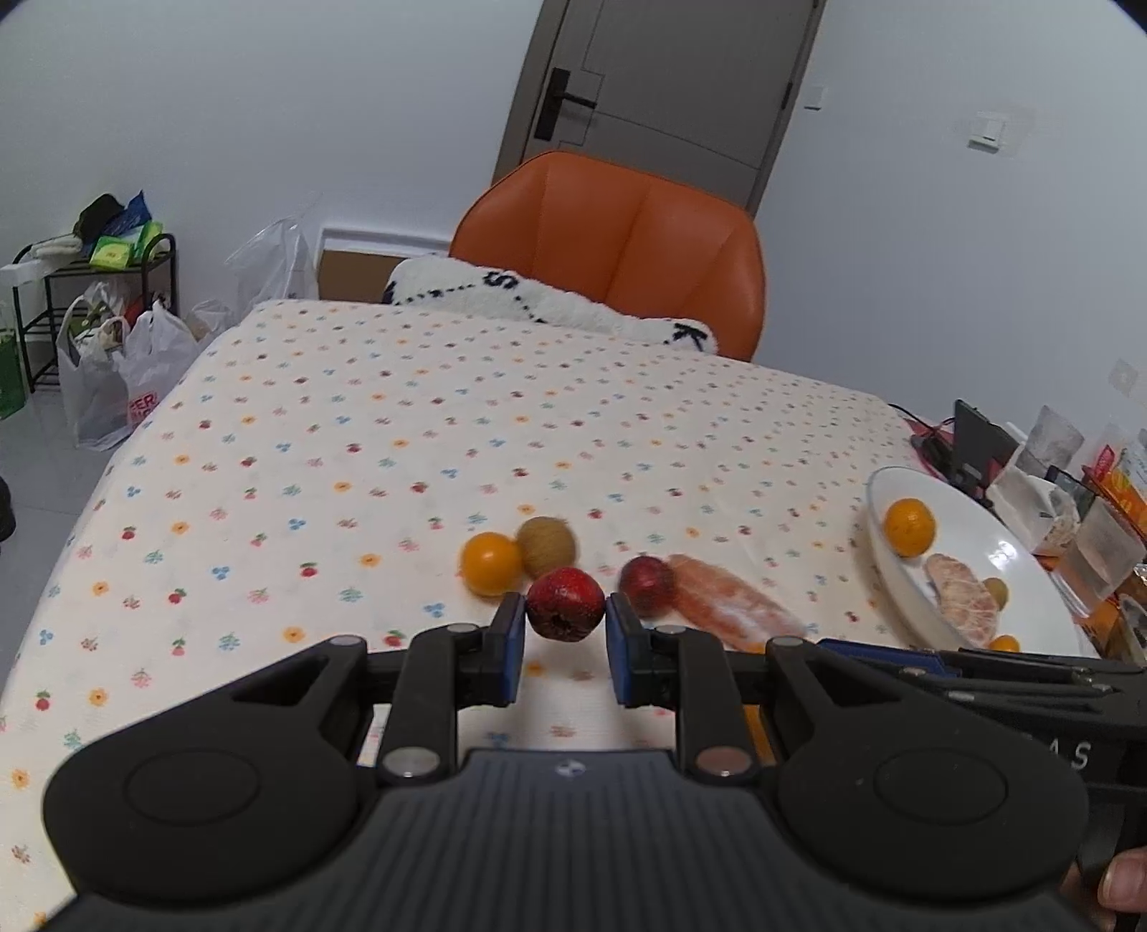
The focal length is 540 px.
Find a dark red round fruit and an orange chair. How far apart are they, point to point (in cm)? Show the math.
Dark red round fruit: pixel (565, 610), depth ~ 15.0 cm
Orange chair: pixel (617, 237), depth ~ 76.8 cm
Difference across the image ~ 42.0 cm
Depth difference = 76.8 - 15.0 = 61.8 cm
Total distance = sqrt(difference across the image**2 + depth difference**2) = sqrt(42.0**2 + 61.8**2) = 74.7 cm
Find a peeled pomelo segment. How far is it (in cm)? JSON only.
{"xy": [732, 606], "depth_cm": 21.3}
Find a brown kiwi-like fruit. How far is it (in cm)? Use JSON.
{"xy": [547, 545], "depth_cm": 21.4}
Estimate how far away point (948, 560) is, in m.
0.287
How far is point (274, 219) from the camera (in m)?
1.299
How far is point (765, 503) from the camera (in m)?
0.321
